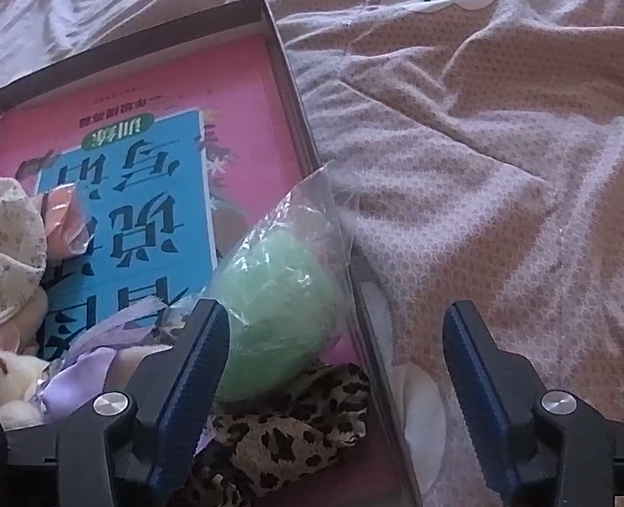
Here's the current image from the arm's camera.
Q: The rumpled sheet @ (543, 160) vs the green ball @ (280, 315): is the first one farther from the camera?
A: Yes.
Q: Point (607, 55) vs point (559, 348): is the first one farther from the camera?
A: Yes.
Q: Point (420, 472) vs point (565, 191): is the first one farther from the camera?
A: No.
